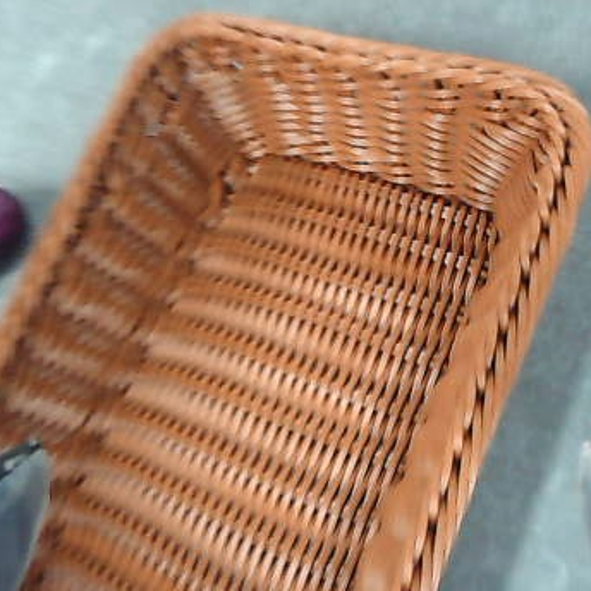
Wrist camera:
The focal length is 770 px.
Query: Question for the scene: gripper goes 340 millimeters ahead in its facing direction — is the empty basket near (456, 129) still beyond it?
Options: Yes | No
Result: No
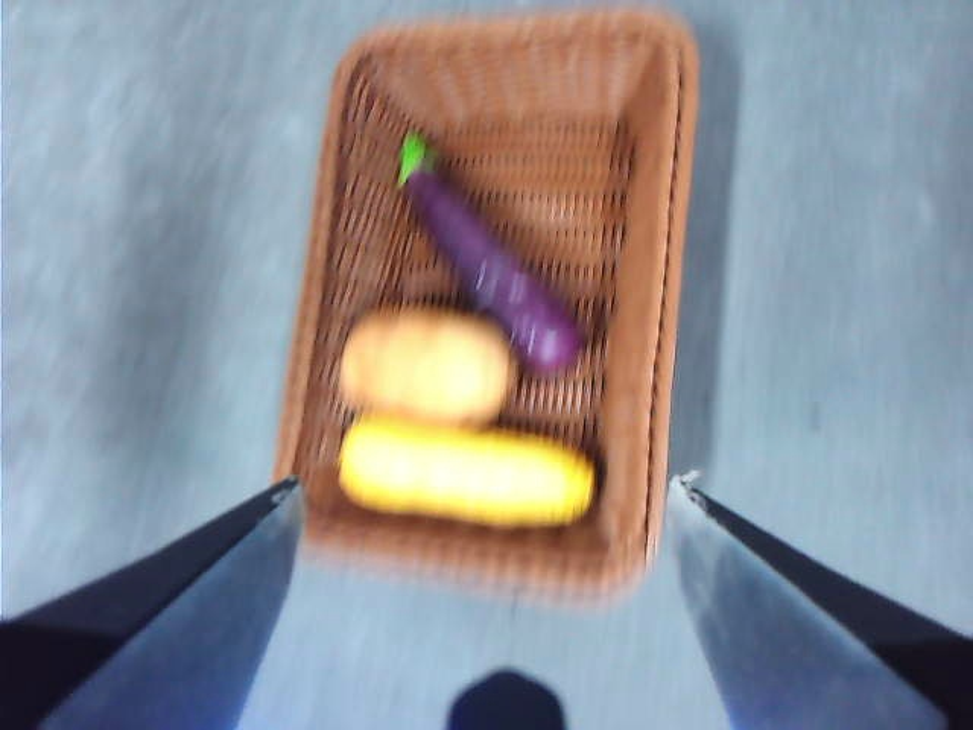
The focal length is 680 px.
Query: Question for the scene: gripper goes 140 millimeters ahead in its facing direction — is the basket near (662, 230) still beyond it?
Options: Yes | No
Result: Yes
